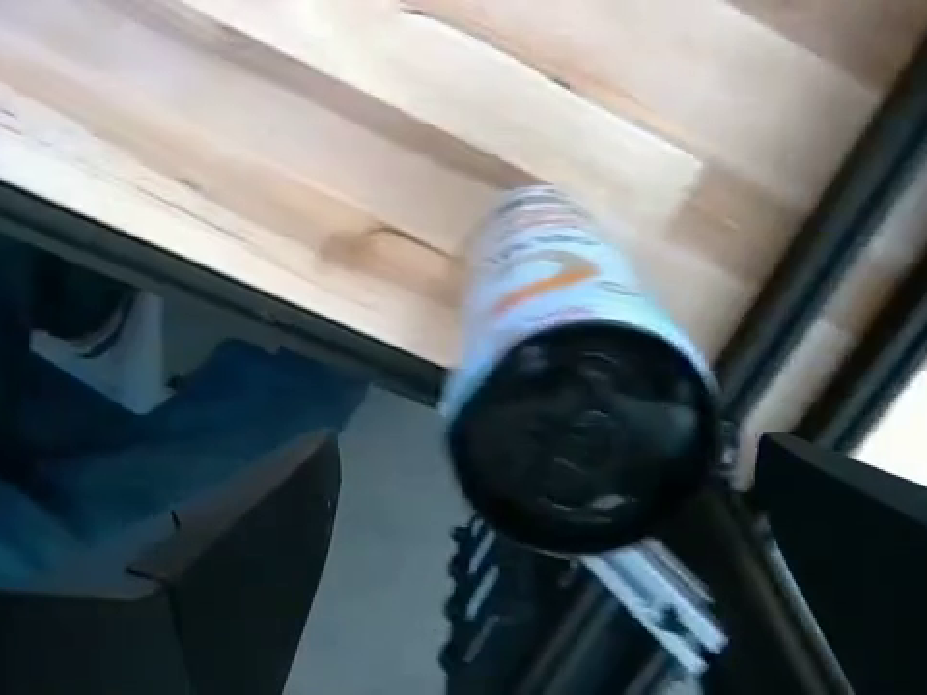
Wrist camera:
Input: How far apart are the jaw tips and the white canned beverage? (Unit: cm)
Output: 1.7 cm.
